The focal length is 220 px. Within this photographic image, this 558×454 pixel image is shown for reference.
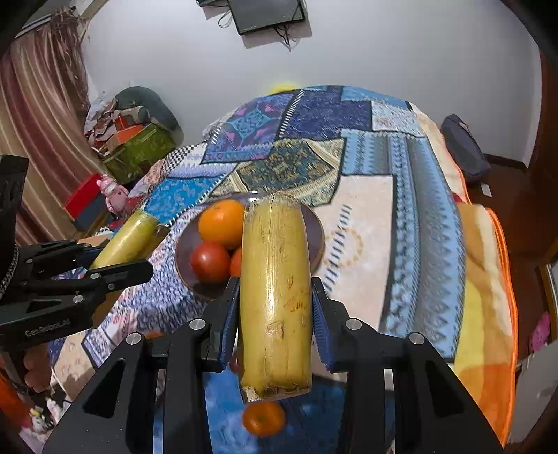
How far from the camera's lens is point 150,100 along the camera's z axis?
3.839 feet

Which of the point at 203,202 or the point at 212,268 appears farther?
the point at 203,202

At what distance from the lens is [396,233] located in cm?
21.1

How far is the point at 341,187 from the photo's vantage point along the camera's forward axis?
0.320 m

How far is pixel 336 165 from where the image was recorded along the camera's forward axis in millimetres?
357

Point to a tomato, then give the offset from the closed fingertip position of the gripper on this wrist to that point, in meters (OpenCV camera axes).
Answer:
(209, 262), offset (-0.068, -0.005, 0.089)

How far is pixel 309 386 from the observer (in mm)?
79

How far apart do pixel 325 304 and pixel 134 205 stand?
999 mm

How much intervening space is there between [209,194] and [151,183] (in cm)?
75.5

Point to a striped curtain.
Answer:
[38, 115]

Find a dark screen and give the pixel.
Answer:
(266,13)

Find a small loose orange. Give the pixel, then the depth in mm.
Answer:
(263, 417), 118 mm

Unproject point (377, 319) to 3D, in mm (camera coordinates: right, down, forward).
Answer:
(97, 80, 171)

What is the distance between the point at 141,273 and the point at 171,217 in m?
0.259

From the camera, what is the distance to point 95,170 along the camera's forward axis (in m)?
1.224

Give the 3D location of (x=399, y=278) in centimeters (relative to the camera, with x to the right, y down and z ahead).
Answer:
(12.3, 4.5, 18.2)

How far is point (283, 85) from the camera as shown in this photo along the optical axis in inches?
44.11

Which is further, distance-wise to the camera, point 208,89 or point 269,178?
point 208,89

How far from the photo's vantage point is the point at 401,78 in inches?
34.28

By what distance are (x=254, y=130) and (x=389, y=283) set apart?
1.540ft
